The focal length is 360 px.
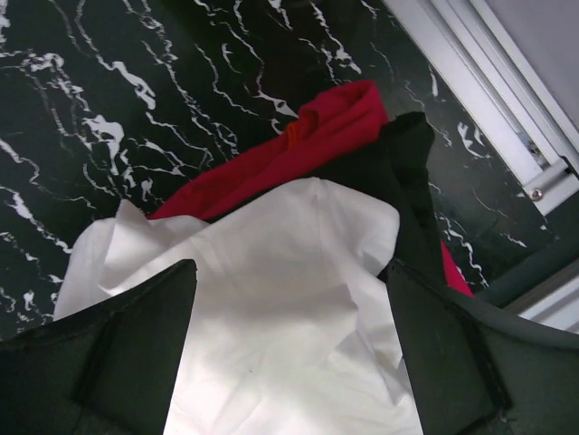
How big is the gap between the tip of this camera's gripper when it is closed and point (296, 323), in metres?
0.034

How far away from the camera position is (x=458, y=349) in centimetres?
8.6

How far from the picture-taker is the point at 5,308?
0.385 meters

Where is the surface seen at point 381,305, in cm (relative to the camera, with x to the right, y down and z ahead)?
(5.1, 4.9, 20.6)

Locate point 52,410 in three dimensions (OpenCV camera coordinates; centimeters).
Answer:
(-4.4, 3.5, 6.4)

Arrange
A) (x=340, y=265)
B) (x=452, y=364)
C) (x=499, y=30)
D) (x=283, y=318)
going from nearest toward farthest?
(x=452, y=364)
(x=283, y=318)
(x=340, y=265)
(x=499, y=30)

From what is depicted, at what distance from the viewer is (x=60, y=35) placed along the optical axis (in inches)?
12.45

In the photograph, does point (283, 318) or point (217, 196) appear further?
point (217, 196)

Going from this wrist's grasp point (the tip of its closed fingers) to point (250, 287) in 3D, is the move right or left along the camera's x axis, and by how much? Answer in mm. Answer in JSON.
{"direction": "left", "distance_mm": 22}

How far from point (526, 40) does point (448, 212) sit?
0.155 m

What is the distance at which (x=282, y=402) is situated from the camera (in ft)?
0.685

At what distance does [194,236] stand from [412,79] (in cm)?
22.8

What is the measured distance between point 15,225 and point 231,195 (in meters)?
0.252

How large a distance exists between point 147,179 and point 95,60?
0.380 feet

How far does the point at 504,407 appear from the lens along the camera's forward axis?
0.067 m

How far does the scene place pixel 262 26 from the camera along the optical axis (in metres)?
0.302

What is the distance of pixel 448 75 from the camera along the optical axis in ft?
0.996

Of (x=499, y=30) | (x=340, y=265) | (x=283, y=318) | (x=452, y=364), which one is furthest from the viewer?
(x=499, y=30)

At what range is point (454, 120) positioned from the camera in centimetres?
30.7

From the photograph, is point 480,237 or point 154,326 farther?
point 480,237

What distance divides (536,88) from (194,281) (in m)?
0.332

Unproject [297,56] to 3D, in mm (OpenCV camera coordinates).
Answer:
(4, -142, 305)

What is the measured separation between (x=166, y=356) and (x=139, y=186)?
0.263 meters

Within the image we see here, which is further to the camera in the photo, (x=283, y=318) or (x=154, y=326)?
(x=283, y=318)

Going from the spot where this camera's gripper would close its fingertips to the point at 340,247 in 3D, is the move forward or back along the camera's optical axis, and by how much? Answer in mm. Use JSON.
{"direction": "forward", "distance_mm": 46}

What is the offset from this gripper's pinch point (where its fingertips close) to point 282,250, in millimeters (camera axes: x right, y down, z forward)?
(-4, -3, 50)

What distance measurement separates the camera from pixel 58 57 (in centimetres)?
32.1
